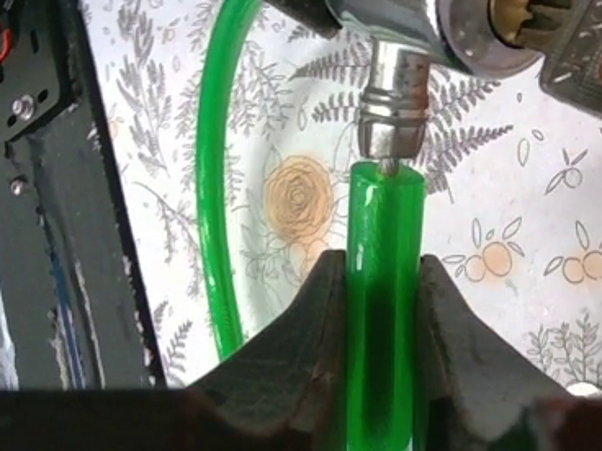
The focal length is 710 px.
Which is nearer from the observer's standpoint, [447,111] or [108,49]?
[447,111]

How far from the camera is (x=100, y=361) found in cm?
41.3

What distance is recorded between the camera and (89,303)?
41.8cm

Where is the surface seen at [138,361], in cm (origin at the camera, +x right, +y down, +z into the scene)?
(-8.4, 7.1, 39.1)

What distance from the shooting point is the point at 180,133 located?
1.206 feet

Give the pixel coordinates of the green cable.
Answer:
(211, 157)

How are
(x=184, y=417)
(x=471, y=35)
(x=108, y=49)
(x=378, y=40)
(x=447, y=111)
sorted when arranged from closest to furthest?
(x=184, y=417), (x=471, y=35), (x=378, y=40), (x=447, y=111), (x=108, y=49)

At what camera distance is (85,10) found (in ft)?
1.368

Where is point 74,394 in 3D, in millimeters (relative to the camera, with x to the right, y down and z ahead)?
(-11, 8, 37)

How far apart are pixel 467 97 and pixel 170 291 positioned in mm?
188

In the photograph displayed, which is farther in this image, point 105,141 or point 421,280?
point 105,141

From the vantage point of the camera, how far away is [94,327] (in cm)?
41.6

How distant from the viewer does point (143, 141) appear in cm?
38.6

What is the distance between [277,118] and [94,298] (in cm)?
16.3

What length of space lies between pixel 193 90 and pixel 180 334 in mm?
123

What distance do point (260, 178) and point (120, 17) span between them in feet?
0.455

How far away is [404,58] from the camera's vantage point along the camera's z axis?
0.105 meters

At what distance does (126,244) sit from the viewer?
399 millimetres
